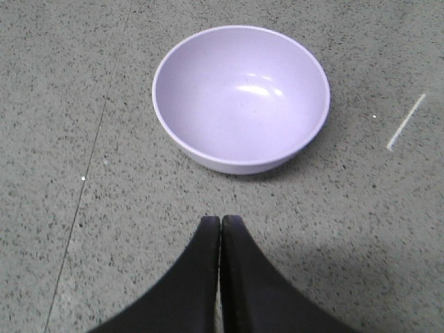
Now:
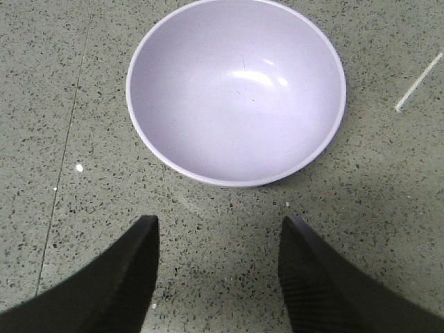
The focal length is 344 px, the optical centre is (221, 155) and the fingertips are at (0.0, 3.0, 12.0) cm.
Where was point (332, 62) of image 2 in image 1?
[319, 80]
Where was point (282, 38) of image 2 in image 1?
[280, 61]
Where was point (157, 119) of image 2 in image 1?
[175, 119]
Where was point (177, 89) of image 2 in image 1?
[191, 99]
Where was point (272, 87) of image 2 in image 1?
[270, 101]
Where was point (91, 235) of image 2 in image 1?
[113, 217]
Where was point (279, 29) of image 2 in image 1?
[277, 53]
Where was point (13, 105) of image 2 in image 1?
[51, 111]
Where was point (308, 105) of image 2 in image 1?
[299, 114]
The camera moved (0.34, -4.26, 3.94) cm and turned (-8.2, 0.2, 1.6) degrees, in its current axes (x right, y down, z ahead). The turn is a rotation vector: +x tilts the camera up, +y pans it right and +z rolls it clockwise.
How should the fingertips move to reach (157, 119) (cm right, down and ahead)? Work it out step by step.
Match in image 1: (175, 119)
Lens distortion: small
With the camera's turn undone = (175, 119) rotated by (8.2, -0.2, -1.6) degrees = (171, 69)
Disparity in y = 69 − 119 = -50 px
Pixels from centre = 69 − 155 = -86 px
Depth = (focal length × move down − pixels from centre × move ahead) / disparity = (344 × (-4.26) − (-86) × 3.94) / (-50) = (-1465.44 − (-338.84)) / (-50) = -1126.6 / (-50) = 22.5 cm
Right of the camera = (x − centre x) × depth / focal length = (157 − 221) × 22.5 / 344 = -4.2 cm
Down from the camera = (y − centre y) × depth / focal length = (119 − 155) × 22.5 / 344 = -2.4 cm
From the fingertips = (right, down, depth) − fingertips = (-4.2, -2.4, 22.5) − (0.0, 3.0, 12.0) = (-4.2, -5.4, 10.5) cm
Between the fingers? no
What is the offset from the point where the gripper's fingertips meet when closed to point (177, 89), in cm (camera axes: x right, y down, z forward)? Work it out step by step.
Match in image 1: (191, 99)
Lens distortion: small
With the camera's turn undone = (191, 99) rotated by (8.2, -0.2, -1.6) degrees = (186, 48)
Disparity in y = 48 − 89 = -41 px
Pixels from centre = 48 − 155 = -107 px
Depth = (focal length × move down − pixels from centre × move ahead) / disparity = (344 × (-4.26) − (-107) × 3.94) / (-41) = (-1465.44 − (-421.58)) / (-41) = -1043.86 / (-41) = 25.5 cm
Right of the camera = (x − centre x) × depth / focal length = (177 − 221) × 25.5 / 344 = -3.3 cm
Down from the camera = (y − centre y) × depth / focal length = (89 − 155) × 25.5 / 344 = -4.9 cm
From the fingertips = (right, down, depth) − fingertips = (-3.3, -4.9, 25.5) − (0.0, 3.0, 12.0) = (-3.3, -7.9, 13.5) cm
Between the fingers? no
